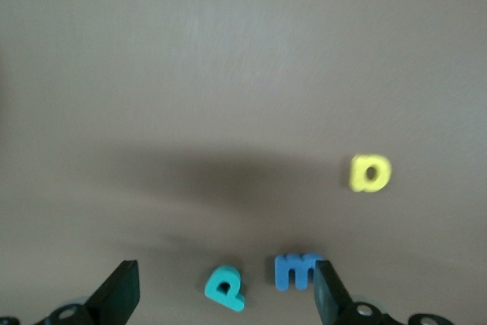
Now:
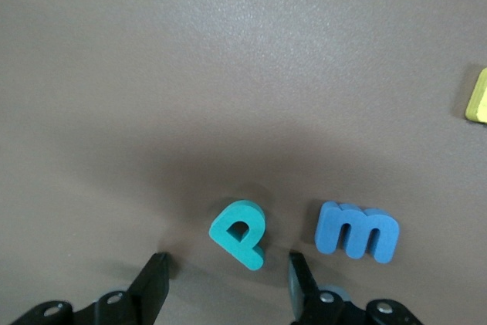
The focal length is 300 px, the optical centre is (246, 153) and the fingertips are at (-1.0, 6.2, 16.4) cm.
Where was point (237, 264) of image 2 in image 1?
[227, 310]
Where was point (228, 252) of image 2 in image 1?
[220, 303]
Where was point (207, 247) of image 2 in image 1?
[204, 303]
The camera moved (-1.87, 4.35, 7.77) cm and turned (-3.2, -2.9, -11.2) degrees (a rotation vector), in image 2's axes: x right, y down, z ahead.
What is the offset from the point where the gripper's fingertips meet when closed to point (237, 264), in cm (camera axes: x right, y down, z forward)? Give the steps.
In image 1: (227, 310)
Lens distortion: small
Without the rotation = (227, 310) rotated by (3.2, 2.9, 11.2) degrees = (215, 284)
Disparity in x = 215 − 237 = -22 px
Pixels from centre = 215 − 246 = -31 px
Depth = (focal length × move right − pixels from centre × move ahead) ÷ disparity = (300 × (-1.87) − (-31) × 7.77) ÷ (-22) = (-561 − (-240.87)) ÷ (-22) = -320.13 ÷ (-22) = 14.6 cm
Right of the camera = (x − centre x) × depth ÷ focal length = (237 − 246) × 14.6 ÷ 300 = -0.4 cm
Down from the camera = (y − centre y) × depth ÷ focal length = (264 − 153) × 14.6 ÷ 300 = 5.4 cm
Offset = (right, down, depth) − fingertips = (-0.4, 5.4, 14.6) − (-1.0, 6.2, 16.4) = (0.6, -0.8, -1.8) cm
Between the fingers? yes
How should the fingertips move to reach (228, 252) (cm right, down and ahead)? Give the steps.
In image 1: (220, 303)
Lens distortion: small
Without the rotation = (220, 303) rotated by (3.2, 2.9, 11.2) degrees = (209, 276)
Disparity in y = 276 − 252 = 24 px
Pixels from centre = 276 − 153 = 123 px
Depth = (focal length × move down − pixels from centre × move ahead) ÷ disparity = (300 × 4.35 − 123 × 7.77) ÷ 24 = (1305 − 955.71) ÷ 24 = 349.29 ÷ 24 = 14.6 cm
Right of the camera = (x − centre x) × depth ÷ focal length = (228 − 246) × 14.6 ÷ 300 = -0.9 cm
Down from the camera = (y − centre y) × depth ÷ focal length = (252 − 153) × 14.6 ÷ 300 = 4.8 cm
Offset = (right, down, depth) − fingertips = (-0.9, 4.8, 14.6) − (-1.0, 6.2, 16.4) = (0.1, -1.4, -1.8) cm
Between the fingers? maybe
